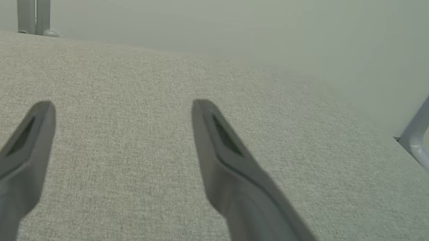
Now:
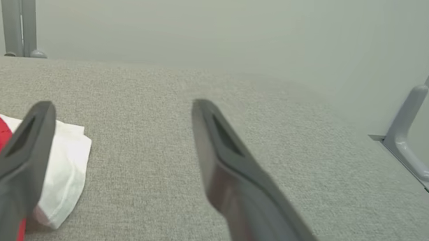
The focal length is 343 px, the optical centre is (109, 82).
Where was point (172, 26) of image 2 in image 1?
[189, 12]
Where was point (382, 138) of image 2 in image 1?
[398, 140]
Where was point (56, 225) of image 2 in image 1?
[71, 209]
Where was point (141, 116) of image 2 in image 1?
[159, 101]
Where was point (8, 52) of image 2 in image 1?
[20, 29]
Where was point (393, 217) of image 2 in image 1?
[420, 222]
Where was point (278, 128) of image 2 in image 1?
[301, 123]
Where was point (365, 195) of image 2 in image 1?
[390, 197]
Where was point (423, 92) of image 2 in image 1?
out of view
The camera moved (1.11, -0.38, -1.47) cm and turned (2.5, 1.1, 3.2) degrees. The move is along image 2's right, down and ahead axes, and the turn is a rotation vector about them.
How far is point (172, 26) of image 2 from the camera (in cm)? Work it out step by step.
In image 1: (189, 12)
Lens distortion: small
Corrected for the turn = (189, 12) rotated by (-2.5, -1.1, -3.2) degrees = (178, 24)
Shift in x = 178 - 172 = 6 px, too small to triangulate
Depth by eye ~ 77.3 cm
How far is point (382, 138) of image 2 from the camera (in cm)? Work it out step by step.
In image 1: (398, 140)
Lens distortion: too large to triangulate
Depth by eye ~ 92.0 cm
